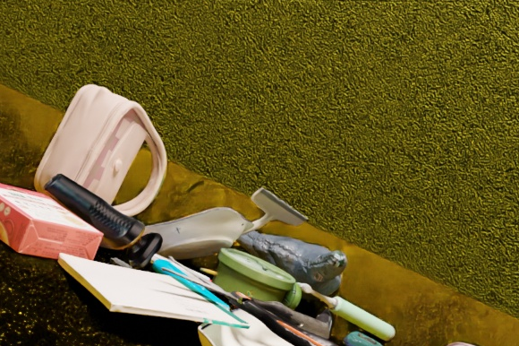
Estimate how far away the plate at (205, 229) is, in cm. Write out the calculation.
Edges: (159, 250), (251, 225)
Real size across the view ≈ 13.8 cm
Apparent size = √((251 - 159)² + (250 - 225)²) = 95 px
Focal length ≈ 820 px
Depth = focal length × real size / apparent size = 820 × 13.8 / 95 = 119.1 cm
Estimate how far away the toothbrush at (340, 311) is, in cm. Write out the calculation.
Edges: (297, 283), (394, 336)
Real size across the view ≈ 17.0 cm
Apparent size = √((394 - 297)² + (336 - 283)²) = 111 px
Depth = focal length × real size / apparent size = 820 × 17.0 / 111 = 125.6 cm
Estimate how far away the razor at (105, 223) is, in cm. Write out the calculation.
Edges: (50, 179), (153, 256)
Real size across the view ≈ 16.6 cm
Apparent size = √((153 - 50)² + (256 - 179)²) = 129 px
Depth = focal length × real size / apparent size = 820 × 16.6 / 129 = 105.5 cm
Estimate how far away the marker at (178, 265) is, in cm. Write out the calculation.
Edges: (114, 261), (212, 281)
Real size across the view ≈ 13.9 cm
Apparent size = √((212 - 114)² + (281 - 261)²) = 100 px
Depth = focal length × real size / apparent size = 820 × 13.9 / 100 = 114.0 cm
